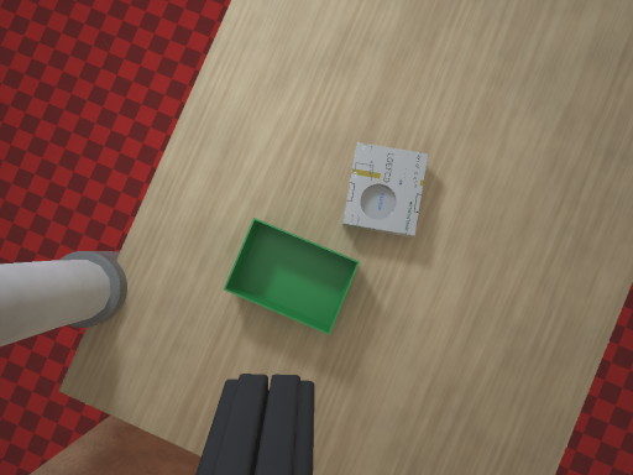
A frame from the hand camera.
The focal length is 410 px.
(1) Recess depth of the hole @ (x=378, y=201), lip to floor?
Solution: approximately 11 mm
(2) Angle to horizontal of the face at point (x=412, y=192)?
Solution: approximately 0 deg
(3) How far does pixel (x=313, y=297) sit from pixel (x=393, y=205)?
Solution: approximately 143 mm
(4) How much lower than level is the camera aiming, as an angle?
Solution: approximately 87 deg
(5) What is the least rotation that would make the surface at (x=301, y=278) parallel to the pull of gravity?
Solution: approximately 90 deg
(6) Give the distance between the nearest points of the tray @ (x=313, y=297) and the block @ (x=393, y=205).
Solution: approximately 32 mm
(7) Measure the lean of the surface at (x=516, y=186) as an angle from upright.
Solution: approximately 90 deg
